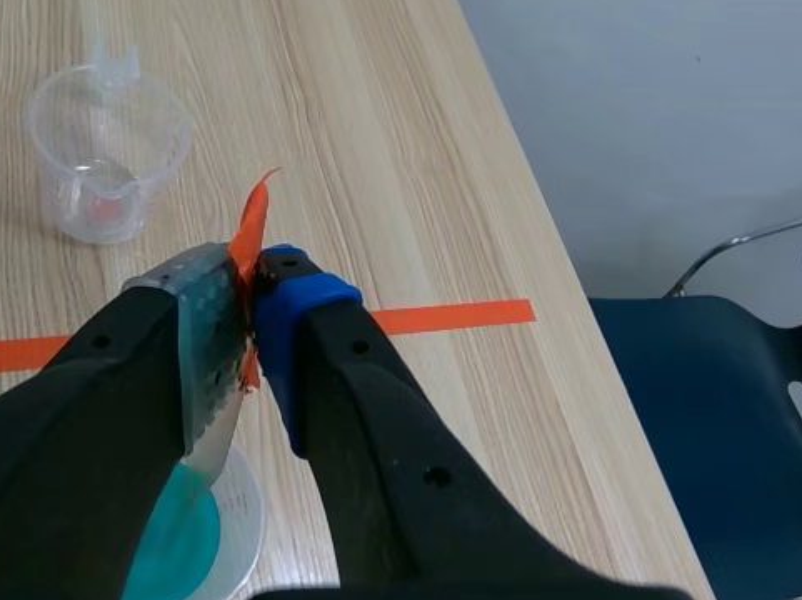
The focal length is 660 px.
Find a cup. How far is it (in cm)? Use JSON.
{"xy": [109, 129], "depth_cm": 48.4}
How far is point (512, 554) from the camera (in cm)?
5.8
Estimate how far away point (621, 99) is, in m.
1.014
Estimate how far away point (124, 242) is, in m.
0.447
